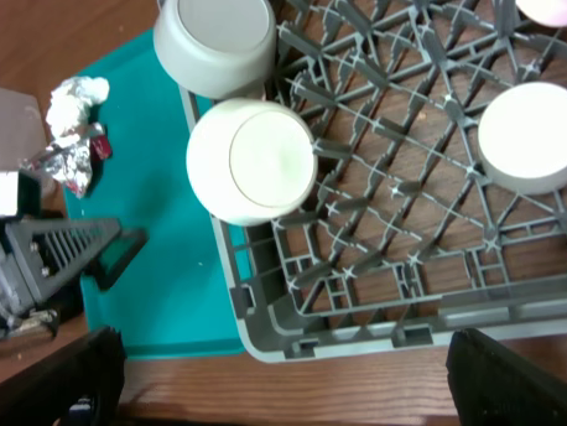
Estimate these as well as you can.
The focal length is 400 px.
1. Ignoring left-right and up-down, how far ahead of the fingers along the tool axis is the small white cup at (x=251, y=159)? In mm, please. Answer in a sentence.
For the fingertips to be even with the small white cup at (x=251, y=159), the arm must advance 241mm.
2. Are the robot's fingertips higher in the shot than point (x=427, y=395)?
Yes.
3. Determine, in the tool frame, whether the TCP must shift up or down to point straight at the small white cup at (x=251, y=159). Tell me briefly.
The gripper should go down.
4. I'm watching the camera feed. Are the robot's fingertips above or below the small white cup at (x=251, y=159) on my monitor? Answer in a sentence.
The robot's fingertips appear below the small white cup at (x=251, y=159) in the photo.
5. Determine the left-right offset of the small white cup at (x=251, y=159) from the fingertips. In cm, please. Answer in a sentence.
With respect to the gripper tips, the lateral displacement of the small white cup at (x=251, y=159) is 2.9cm left.
